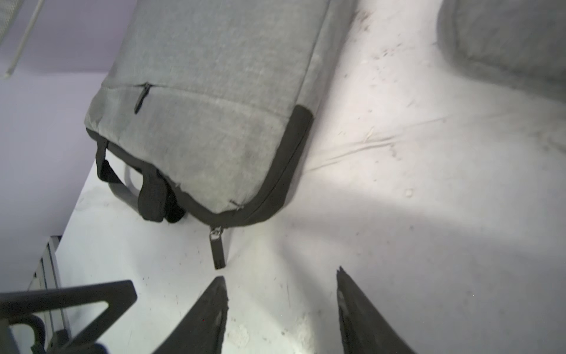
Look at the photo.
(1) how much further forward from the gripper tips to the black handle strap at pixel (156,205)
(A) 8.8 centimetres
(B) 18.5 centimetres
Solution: (A) 8.8 centimetres
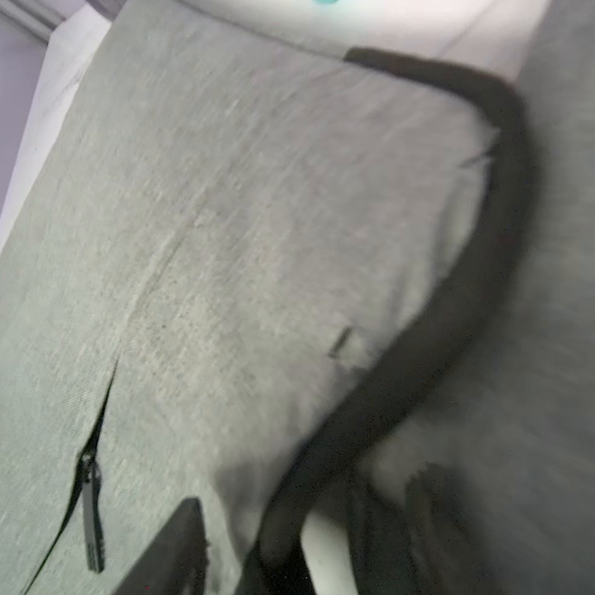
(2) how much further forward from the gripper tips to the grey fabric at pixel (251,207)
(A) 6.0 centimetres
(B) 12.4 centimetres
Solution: (A) 6.0 centimetres
